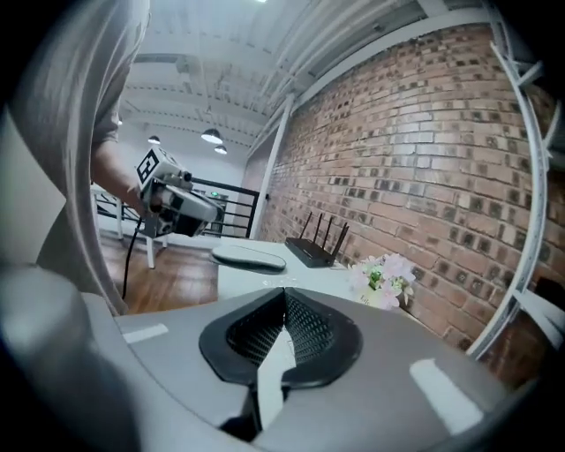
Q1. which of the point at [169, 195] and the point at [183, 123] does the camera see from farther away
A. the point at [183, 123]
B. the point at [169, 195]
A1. A.

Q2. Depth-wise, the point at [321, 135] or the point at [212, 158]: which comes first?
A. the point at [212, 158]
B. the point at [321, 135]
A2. B.

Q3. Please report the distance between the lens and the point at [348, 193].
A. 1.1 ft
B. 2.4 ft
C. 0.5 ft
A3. B.

